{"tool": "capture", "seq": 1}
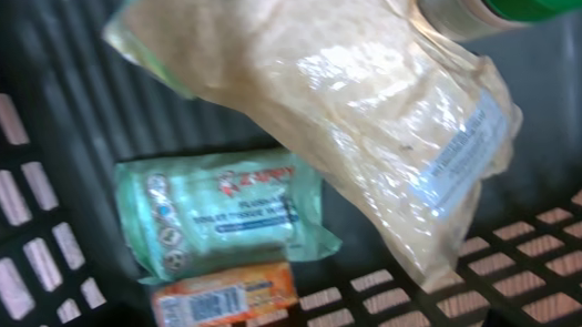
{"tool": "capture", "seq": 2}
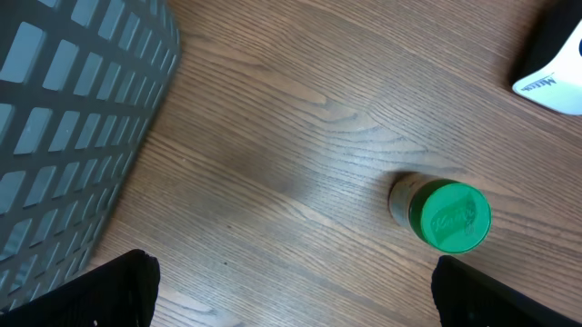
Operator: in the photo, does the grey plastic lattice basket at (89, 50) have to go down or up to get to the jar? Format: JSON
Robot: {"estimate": "down"}
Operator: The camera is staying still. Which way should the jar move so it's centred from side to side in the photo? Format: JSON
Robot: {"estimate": "left"}
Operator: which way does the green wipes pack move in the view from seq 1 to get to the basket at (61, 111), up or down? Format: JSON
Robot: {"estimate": "up"}
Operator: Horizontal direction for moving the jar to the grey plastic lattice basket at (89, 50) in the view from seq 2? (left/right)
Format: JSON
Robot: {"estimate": "left"}
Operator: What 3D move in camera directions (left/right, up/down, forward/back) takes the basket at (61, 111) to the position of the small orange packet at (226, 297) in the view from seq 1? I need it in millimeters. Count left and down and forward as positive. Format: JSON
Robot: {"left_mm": -96, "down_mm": 102, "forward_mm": -9}
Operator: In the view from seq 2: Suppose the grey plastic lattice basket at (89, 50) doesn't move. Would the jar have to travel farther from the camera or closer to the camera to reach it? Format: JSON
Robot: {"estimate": "closer"}
